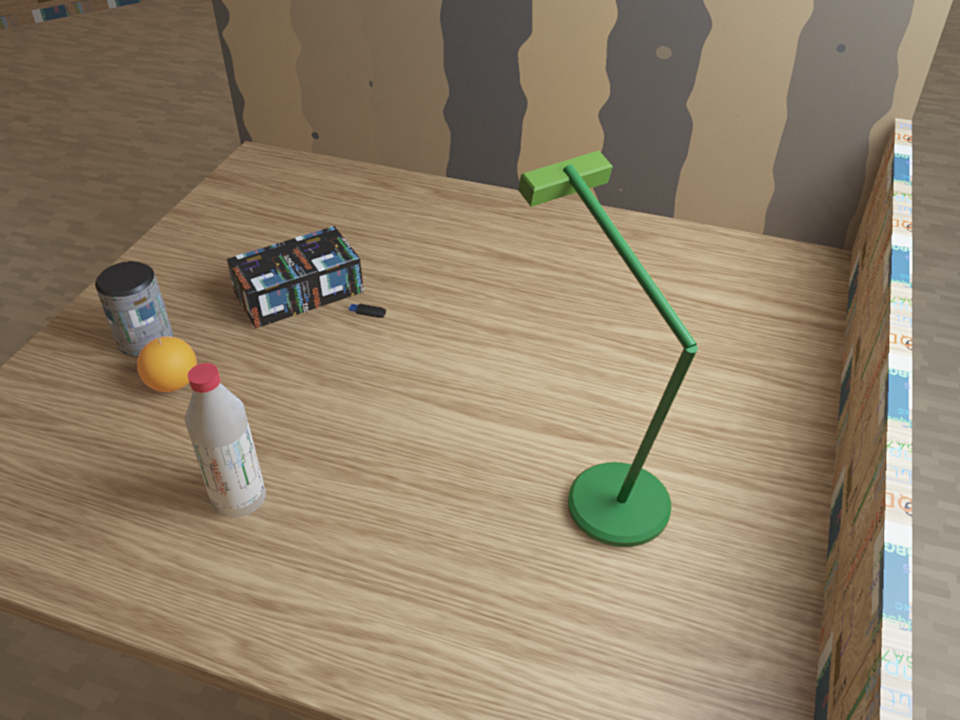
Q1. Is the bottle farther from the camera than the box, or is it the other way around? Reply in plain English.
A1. When the bottle and the box are compared by camera distance, the farther is the box.

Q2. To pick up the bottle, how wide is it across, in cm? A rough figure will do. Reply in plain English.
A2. The width across the bottle works out to 6 centimeters.

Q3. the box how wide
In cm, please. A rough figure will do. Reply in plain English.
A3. The width across the box works out to 11 centimeters.

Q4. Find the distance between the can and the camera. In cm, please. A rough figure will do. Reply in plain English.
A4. Measured from the camera, the can is 116 centimeters away.

